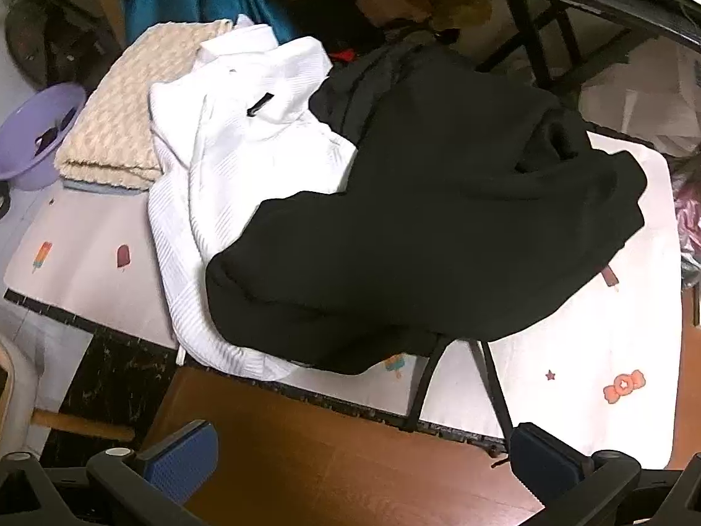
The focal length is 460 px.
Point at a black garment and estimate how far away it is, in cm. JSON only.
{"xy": [479, 206], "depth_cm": 50.0}
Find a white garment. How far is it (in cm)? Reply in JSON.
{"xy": [224, 159], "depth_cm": 53.5}
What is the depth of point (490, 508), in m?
0.93
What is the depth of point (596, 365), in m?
0.49
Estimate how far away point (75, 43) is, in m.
0.95
